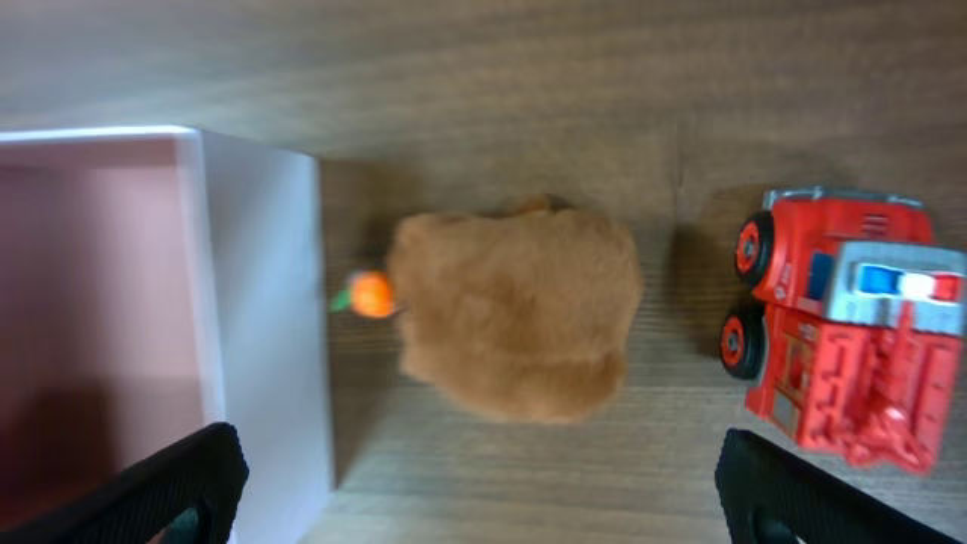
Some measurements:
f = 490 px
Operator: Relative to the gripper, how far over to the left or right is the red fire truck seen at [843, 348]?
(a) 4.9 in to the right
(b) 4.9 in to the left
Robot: (a) 4.9 in to the right
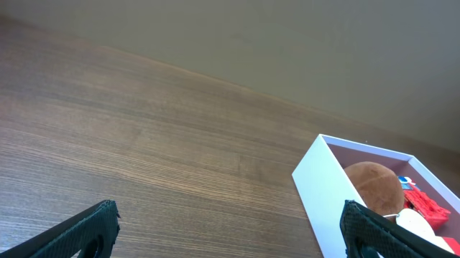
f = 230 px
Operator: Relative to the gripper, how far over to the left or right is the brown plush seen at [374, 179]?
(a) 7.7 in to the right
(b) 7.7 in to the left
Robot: (a) 7.7 in to the right
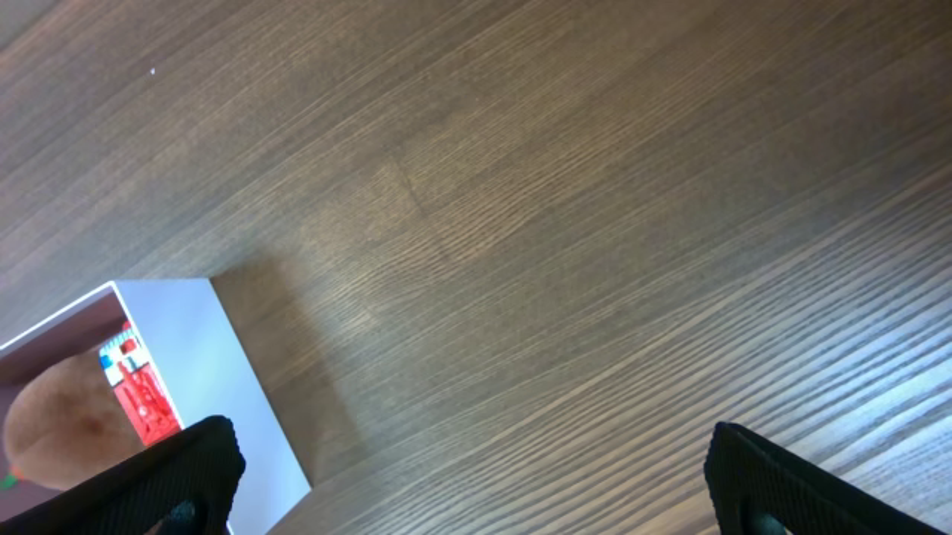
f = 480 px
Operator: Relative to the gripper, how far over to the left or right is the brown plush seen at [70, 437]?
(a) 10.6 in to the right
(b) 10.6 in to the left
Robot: (b) 10.6 in to the left
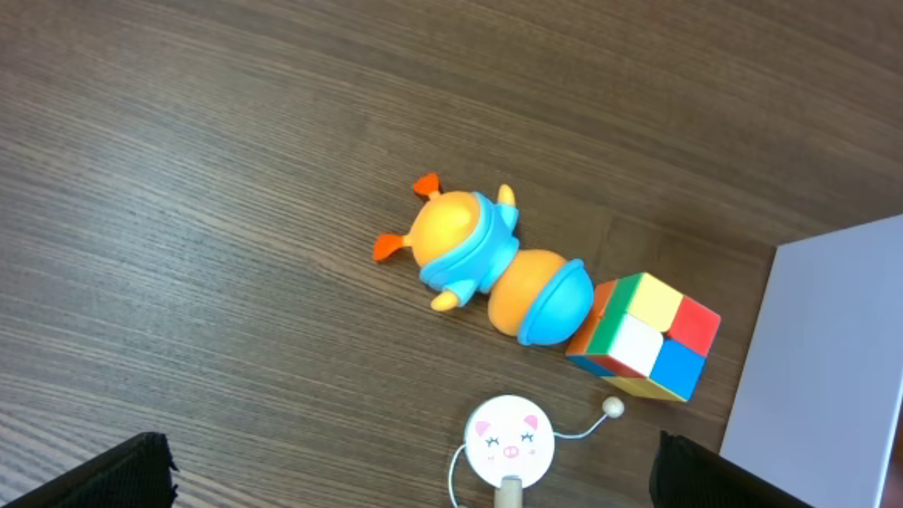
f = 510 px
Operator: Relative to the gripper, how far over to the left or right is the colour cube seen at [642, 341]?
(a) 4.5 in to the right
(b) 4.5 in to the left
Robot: (a) 4.5 in to the right
